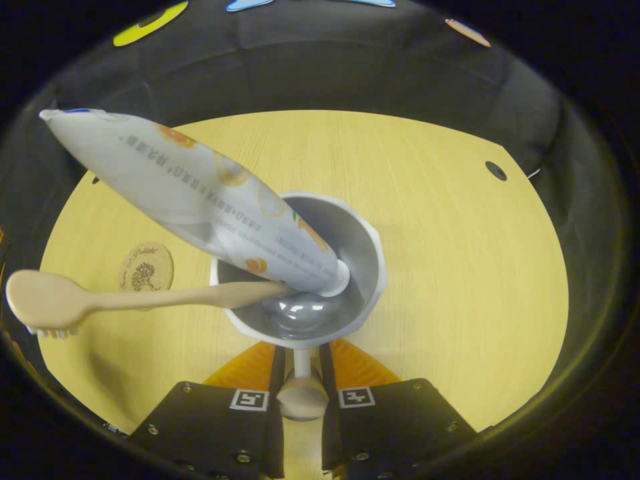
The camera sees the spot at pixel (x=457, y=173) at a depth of 27.5 centimetres.
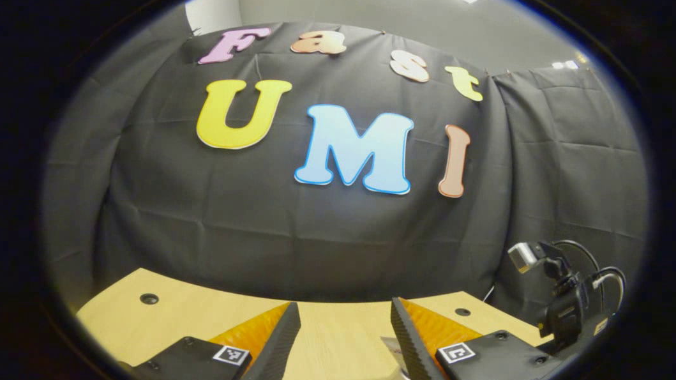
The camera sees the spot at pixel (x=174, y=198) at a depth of 57.9 centimetres.
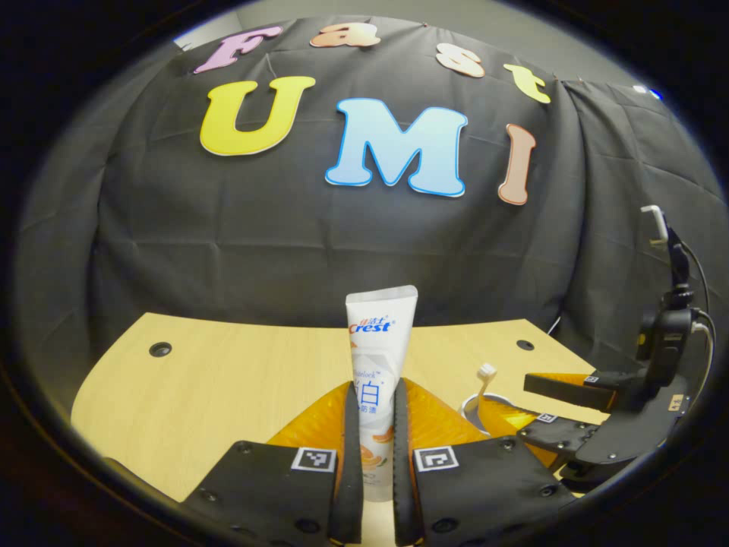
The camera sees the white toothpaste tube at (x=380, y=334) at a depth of 11.6 centimetres.
